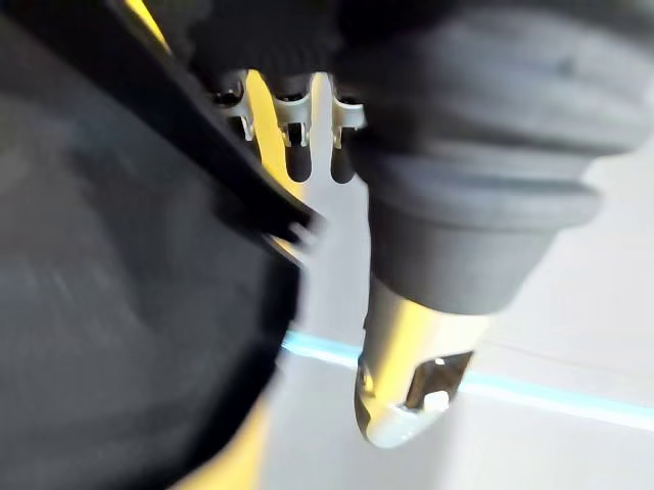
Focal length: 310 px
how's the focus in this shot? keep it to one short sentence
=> it's fairly soft, with a lot of blur on the dark parts up close.
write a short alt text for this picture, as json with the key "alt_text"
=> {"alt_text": "close-up of dark gripper parts and a shiny metal tip over a pale surface with a light blue line"}
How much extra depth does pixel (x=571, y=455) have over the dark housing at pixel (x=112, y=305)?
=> 36.5 cm.
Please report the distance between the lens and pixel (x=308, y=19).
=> 6.7 cm.
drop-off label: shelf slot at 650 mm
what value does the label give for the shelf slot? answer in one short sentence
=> the label gives 650 mm for the shelf slot.
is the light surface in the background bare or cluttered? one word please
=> bare
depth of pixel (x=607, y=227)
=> 47.2 cm.
